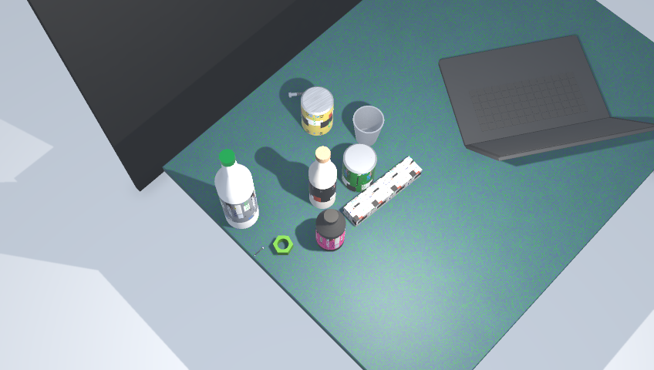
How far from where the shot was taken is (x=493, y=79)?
1.805m

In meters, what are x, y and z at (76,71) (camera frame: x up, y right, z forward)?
(0.261, -0.575, 1.711)

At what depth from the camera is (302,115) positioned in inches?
66.87

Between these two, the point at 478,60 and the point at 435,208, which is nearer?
the point at 435,208

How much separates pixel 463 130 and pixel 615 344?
0.904 meters

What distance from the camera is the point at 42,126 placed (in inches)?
96.13

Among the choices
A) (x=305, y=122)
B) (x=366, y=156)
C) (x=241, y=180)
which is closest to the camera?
(x=241, y=180)

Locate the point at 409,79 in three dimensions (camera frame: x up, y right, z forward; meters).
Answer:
(0.259, 0.201, 1.817)

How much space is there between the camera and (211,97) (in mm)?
2280

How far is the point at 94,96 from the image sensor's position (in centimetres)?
182.9

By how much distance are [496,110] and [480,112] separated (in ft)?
0.124

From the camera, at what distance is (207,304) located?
221.6 centimetres

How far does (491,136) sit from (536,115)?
12.5 centimetres

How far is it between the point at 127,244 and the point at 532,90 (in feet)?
4.200

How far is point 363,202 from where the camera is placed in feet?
5.408

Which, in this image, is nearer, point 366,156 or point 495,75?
point 366,156

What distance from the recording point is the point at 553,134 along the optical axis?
65.63 inches

